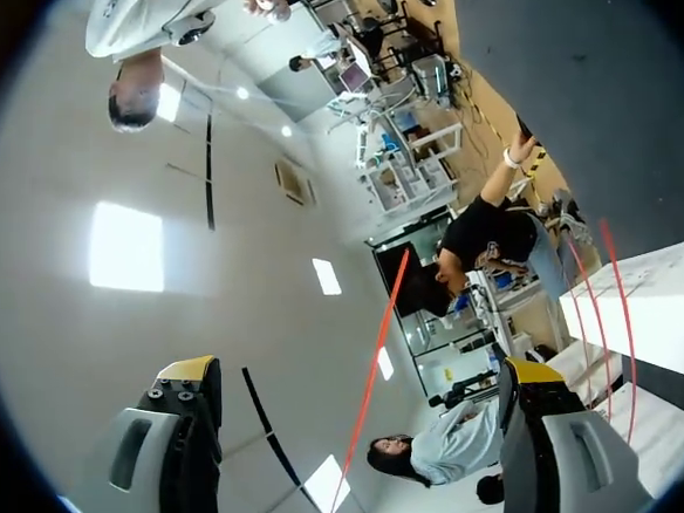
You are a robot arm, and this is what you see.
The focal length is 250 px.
How far is the spot at pixel (276, 202) away from the spot at pixel (248, 196)? Give it in feet.
Answer: 2.1 ft.
Where along the depth axis is the spot at pixel (199, 257), counting from the camera? Give it in feet.
Answer: 6.0 ft.
What's the range from the camera to the spot at pixel (423, 371)? Give it in feet.
Answer: 17.7 ft.
